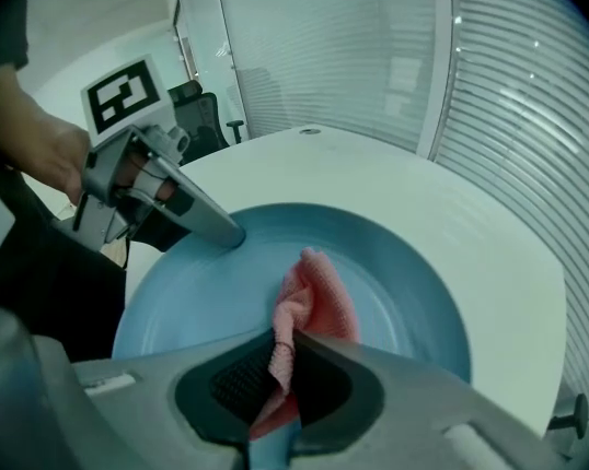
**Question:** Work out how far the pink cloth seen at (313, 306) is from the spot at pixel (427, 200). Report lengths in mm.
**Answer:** 242

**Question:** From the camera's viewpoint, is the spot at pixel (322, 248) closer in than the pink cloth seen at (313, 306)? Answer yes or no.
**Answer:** No.

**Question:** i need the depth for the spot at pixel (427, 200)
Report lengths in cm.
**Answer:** 21.7

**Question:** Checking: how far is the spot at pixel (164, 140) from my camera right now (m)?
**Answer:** 0.101

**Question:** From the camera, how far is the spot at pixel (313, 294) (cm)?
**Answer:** 11.5

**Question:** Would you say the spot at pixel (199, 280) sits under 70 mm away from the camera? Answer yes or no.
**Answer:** No.

